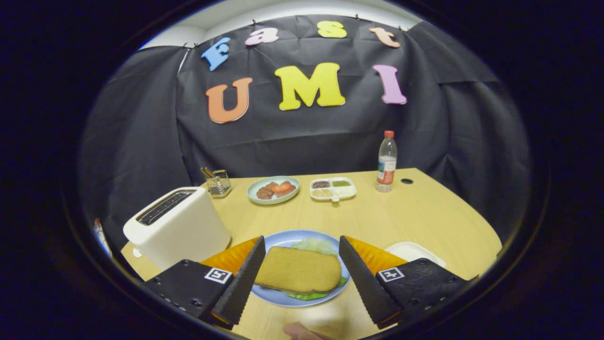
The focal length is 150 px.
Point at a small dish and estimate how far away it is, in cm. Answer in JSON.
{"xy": [277, 178], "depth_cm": 63.9}
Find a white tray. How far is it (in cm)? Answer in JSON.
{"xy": [342, 192], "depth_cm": 49.6}
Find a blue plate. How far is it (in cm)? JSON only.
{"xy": [284, 239], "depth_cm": 28.2}
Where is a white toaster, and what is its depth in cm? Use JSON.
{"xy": [187, 222], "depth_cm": 18.1}
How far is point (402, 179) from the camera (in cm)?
56.4
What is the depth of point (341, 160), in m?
0.823
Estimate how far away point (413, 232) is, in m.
0.269
